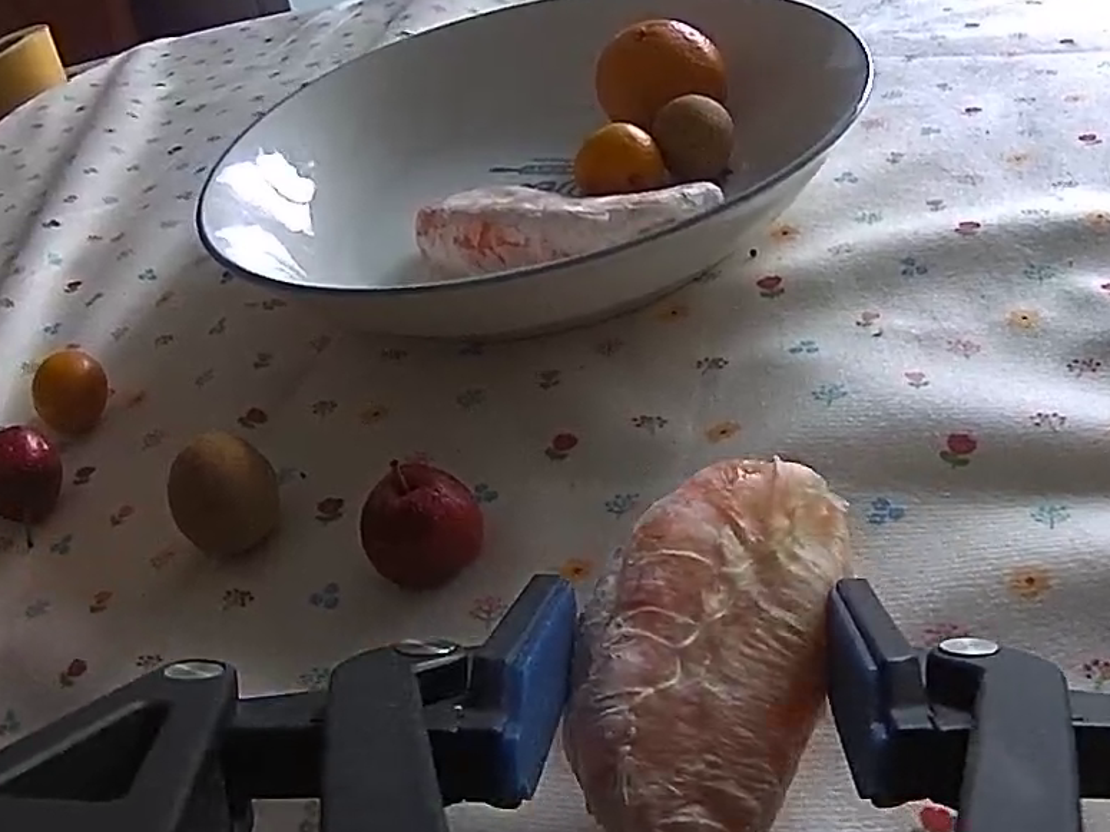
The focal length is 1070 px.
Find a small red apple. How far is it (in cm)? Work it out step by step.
Location: (417, 520)
Edges: (365, 500), (479, 557)
Size in pixels = √((479 − 365)² + (557 − 500)²) = 127 px
True size ≈ 2.6 cm
Distance from the camera = focal length × true size / size in pixels = 1070 × 2.6 / 127 = 21.9 cm
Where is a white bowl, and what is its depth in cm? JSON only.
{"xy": [331, 172], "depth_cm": 35.2}
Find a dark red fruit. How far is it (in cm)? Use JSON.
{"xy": [17, 474], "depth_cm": 23.9}
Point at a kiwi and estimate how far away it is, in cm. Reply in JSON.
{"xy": [224, 491], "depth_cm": 21.9}
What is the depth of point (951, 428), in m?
0.227
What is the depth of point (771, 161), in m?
0.315
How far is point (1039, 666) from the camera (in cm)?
9.3
